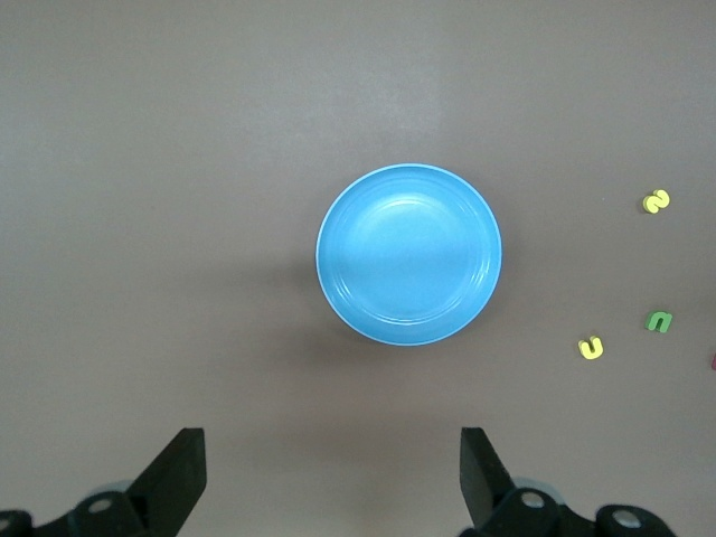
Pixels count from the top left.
Operator: What is the two-direction offset between the gripper axis and the blue plate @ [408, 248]? Measure in centimeters. Format: JSON Use signs: + is left and up.
Robot: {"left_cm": -6.2, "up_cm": 6.1}
Operator: How far is the blue plate beyond where the jaws currently end, along the gripper axis? Measure in centimeters. Format: JSON
Robot: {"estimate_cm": 32.0}
